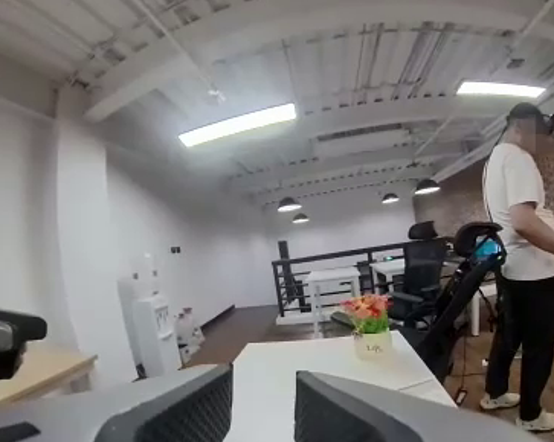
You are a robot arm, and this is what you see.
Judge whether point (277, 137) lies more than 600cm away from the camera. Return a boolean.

False

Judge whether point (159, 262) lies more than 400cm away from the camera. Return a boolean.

False

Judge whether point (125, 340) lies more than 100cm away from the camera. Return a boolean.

True

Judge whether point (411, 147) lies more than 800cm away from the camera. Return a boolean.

False

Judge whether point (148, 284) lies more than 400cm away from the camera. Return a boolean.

False

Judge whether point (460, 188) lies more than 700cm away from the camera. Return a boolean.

False

